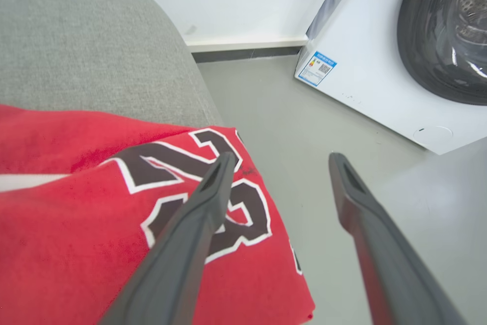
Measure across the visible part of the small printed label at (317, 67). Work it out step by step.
Actual span ≈ 9.0 cm
Endpoints: (307, 82), (326, 57)
Span in pixels = √((326 - 307)² + (82 - 57)²) = 31 px
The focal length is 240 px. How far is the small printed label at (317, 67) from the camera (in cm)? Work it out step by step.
Distance from the camera = focal length · actual span / span in pixels = 240 · 9.0 / 31 = 69.7 cm
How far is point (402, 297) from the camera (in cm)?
5.6
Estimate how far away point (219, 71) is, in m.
0.621
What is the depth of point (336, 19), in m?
0.543
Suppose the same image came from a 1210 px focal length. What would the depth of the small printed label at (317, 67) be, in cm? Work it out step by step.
Distance from the camera = focal length · actual span / span in pixels = 1210 · 9.0 / 31 = 351.3 cm
